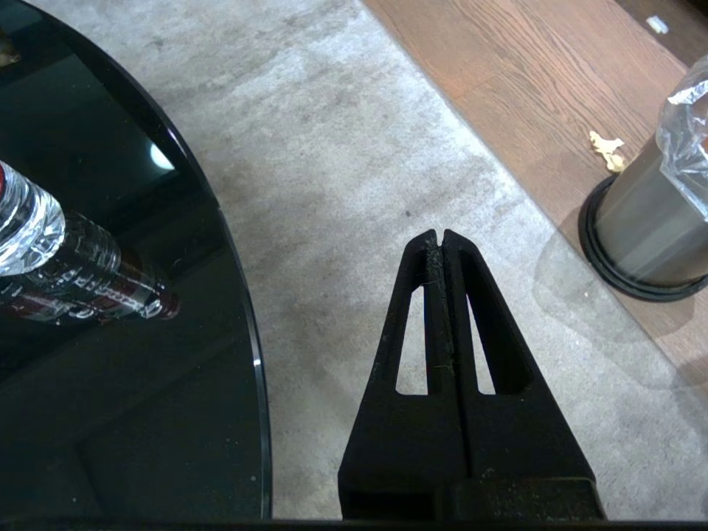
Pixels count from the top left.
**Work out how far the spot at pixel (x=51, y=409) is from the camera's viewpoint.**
12.4 inches

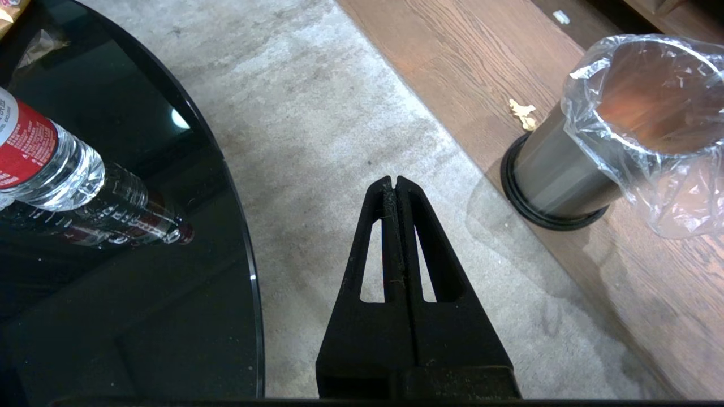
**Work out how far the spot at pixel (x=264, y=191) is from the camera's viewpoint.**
31.3 inches

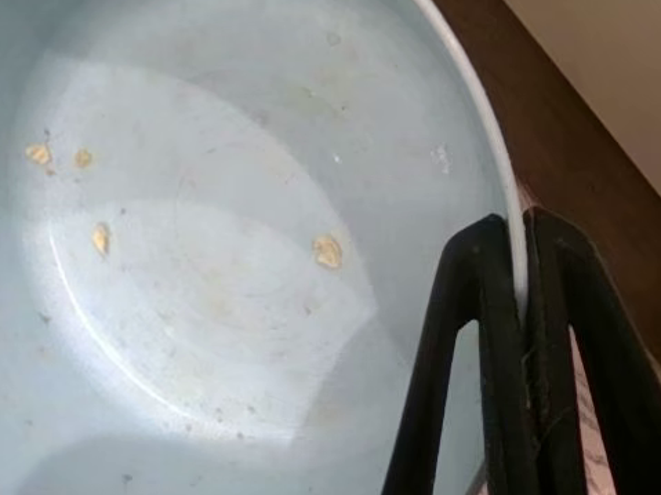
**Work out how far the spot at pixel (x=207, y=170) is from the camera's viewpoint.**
7.8 inches

